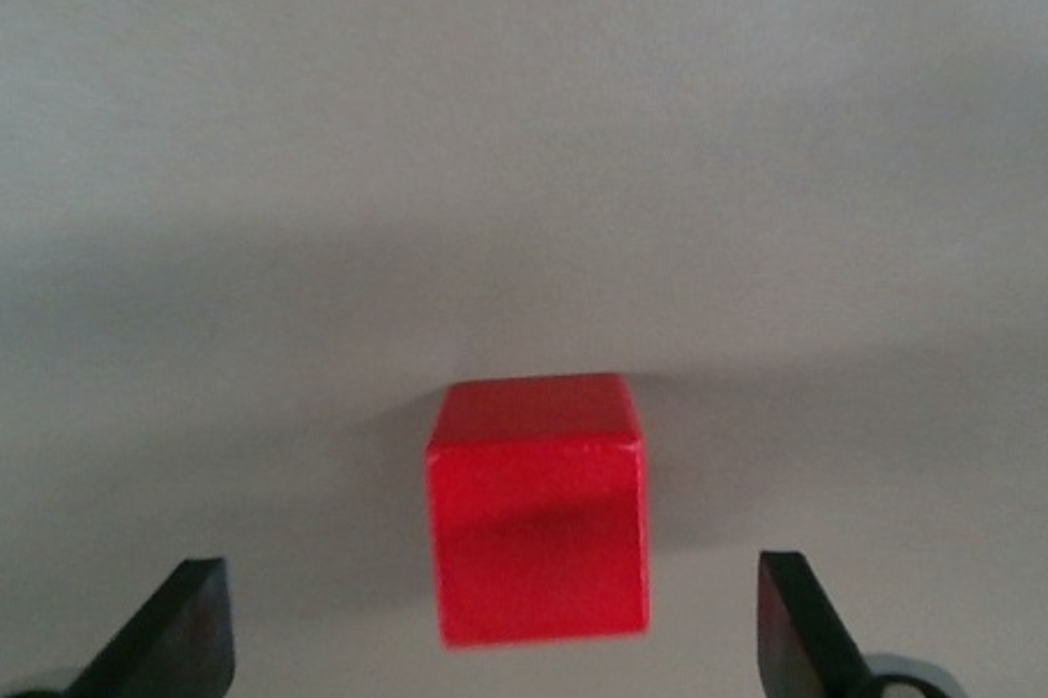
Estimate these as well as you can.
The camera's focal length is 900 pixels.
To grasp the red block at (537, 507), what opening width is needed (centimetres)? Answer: 4.8cm.
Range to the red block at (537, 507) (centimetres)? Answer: 19.8cm.
